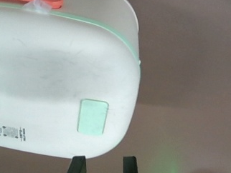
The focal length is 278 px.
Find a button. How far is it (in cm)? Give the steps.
Pixel: (92, 117)
Edge pixels: (78, 115), (106, 119)
Span in pixels = √((106 − 78)² + (119 − 115)²) = 28 px
Actual span ≈ 2.6 cm
Depth = focal length × actual span / span in pixels = 278 × 2.6 / 28 = 25.8 cm
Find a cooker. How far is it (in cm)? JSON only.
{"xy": [35, 77], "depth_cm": 24.2}
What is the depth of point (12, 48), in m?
0.230
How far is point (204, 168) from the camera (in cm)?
56.6
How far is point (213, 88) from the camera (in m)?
0.459
